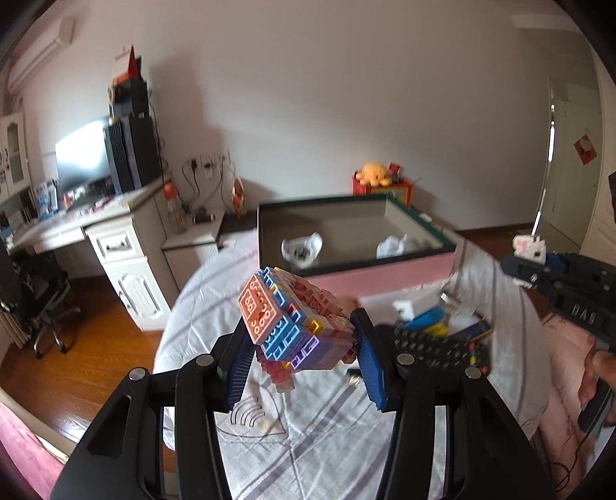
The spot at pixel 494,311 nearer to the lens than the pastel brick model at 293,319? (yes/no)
no
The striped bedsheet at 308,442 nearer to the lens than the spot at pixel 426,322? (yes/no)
yes
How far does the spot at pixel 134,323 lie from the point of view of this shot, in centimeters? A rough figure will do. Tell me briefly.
The estimated depth of the spot at pixel 134,323 from the camera is 112 centimeters.
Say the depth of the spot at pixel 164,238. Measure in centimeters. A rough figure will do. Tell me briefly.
The spot at pixel 164,238 is at a depth of 107 centimeters.
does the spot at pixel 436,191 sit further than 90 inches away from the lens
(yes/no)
no
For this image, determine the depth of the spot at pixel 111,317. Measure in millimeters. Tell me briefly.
The spot at pixel 111,317 has a depth from the camera of 1134 millimeters.
